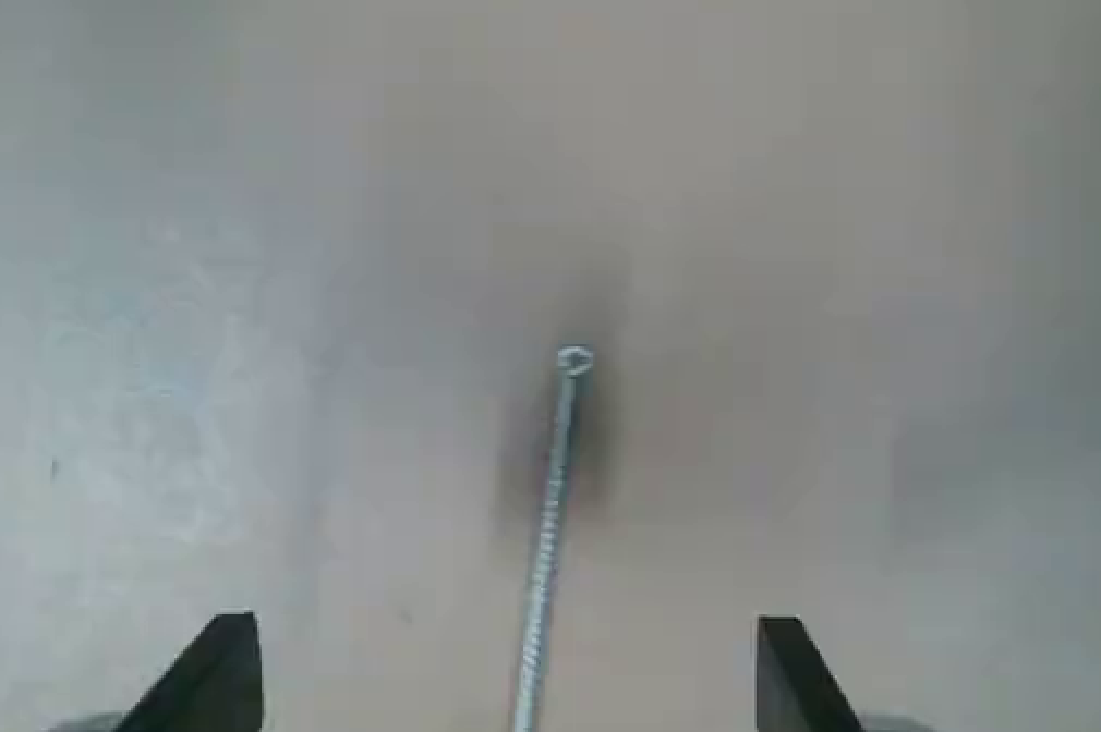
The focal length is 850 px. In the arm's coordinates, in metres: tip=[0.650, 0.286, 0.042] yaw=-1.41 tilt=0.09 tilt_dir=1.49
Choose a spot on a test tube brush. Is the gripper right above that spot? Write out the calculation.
Test tube brush: at (541, 547)
Going straight down, the gripper lands at: (538, 552)
Gap right in the picture ≈ 0.001 m
Gap up in the picture ≈ 0.001 m
Picture right, in the arm's axes = (cos(yaw), sin(yaw)) = (cos(-1.41), sin(-1.41)) = (0.160, -0.987)
Picture up, in the arm's axes = (-sin(yaw), cos(yaw)) = (0.987, 0.160)
Move = gap right * picture right + gap up * picture up = 0.001 * (0.160, -0.987) + 0.001 * (0.987, 0.160) = (0.001, -0.001) m
Target = tip + move = (0.650, 0.286) + (0.001, -0.001) = (0.651, 0.285) m
Distance to move = sqrt(0.001^2 + (-0.001)^2) = 0.001 m
Lined up (within 0.02 m)? 0.001 < 0.02, so yes
